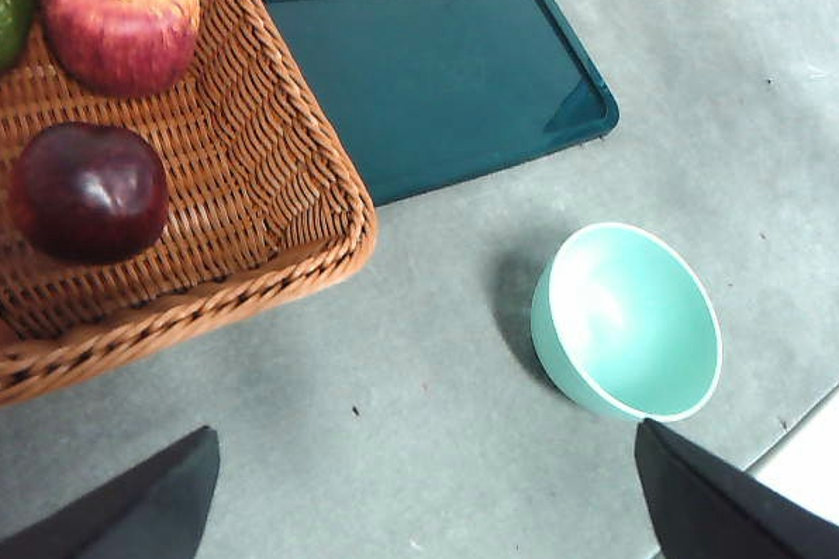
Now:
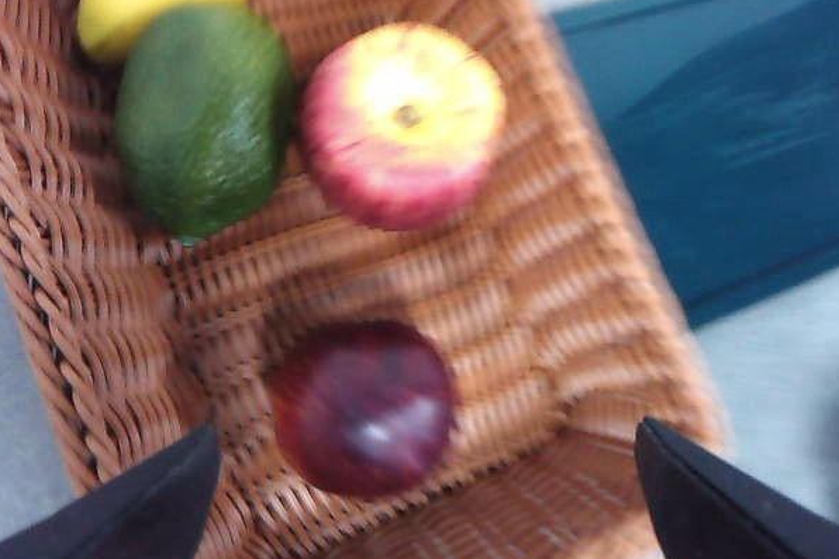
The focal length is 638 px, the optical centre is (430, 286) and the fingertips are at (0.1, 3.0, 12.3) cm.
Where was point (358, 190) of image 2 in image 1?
[80, 26]
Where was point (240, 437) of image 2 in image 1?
out of view
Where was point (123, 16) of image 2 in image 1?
out of view
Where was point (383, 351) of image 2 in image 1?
[102, 129]
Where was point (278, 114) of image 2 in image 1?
out of view
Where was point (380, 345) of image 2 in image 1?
[100, 126]
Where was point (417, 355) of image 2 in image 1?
[132, 136]
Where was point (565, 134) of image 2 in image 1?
[257, 18]
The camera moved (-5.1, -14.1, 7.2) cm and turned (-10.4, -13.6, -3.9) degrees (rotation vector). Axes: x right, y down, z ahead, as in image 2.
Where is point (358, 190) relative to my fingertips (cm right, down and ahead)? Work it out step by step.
Same point in image 1: (80, 26)
Lens distortion: small
Corrected for the turn = (80, 26) rotated by (10.4, 13.6, 3.9) degrees = (256, -107)
Shift in y = -107 - 190 = -297 px
Pixels from centre = -107 - 286 = -393 px
Depth = (focal length * move down - pixels from centre * move ahead) / shift = (638 * (-14.1) - (-393) * 7.2) / (-297) = (-8995.8 - (-2829.6)) / (-297) = -6166.2 / (-297) = 20.8 cm
Right of the camera = (x - centre x) * depth / focal length = (358 - 430) * 20.8 / 638 = -2.3 cm
Down from the camera = (y - centre y) * depth / focal length = (190 - 286) * 20.8 / 638 = -3.1 cm
From the fingertips = (right, down, depth) - fingertips = (-2.3, -3.1, 20.8) - (0.1, 3.0, 12.3) = (-2.4, -6.1, 8.5) cm
Between the fingers? no
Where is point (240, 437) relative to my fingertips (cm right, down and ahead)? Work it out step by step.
Same point in image 1: out of view, so can't triangulate
Estimated depth ~ 24.1 cm
Right of the camera = (x - centre x) * depth / focal length = (240 - 430) * 24.1 / 638 = -7.2 cm
Down from the camera = (y - centre y) * depth / focal length = (437 - 286) * 24.1 / 638 = 5.7 cm
From the fingertips = (right, down, depth) - fingertips = (-7.2, 5.7, 24.1) - (0.1, 3.0, 12.3) = (-7.3, 2.7, 11.8) cm
Between the fingers? no
